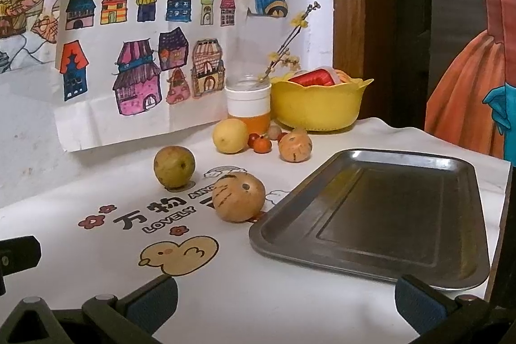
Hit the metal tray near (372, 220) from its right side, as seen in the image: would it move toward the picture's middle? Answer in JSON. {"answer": "yes"}
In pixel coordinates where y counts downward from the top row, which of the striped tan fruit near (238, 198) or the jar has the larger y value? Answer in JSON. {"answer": "the striped tan fruit"}
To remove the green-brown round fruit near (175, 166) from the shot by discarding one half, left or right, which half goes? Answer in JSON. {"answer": "left"}
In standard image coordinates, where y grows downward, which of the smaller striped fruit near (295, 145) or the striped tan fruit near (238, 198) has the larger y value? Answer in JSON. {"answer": "the striped tan fruit"}
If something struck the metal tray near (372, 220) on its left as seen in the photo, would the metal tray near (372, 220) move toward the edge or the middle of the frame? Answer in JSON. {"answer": "the edge"}
